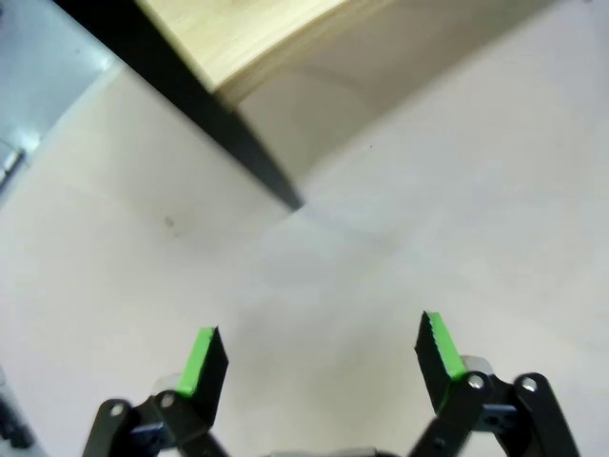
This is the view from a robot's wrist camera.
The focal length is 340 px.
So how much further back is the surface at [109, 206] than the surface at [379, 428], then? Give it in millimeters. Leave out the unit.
35
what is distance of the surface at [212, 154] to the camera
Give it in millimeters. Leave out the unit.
253
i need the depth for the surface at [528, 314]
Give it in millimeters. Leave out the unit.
223
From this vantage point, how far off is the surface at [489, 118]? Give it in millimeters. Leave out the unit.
242
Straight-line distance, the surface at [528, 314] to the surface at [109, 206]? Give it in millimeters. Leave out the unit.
350
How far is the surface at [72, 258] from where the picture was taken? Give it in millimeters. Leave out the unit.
254
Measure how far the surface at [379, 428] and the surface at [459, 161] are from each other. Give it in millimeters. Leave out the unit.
207
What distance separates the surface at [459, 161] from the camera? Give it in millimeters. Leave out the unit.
240
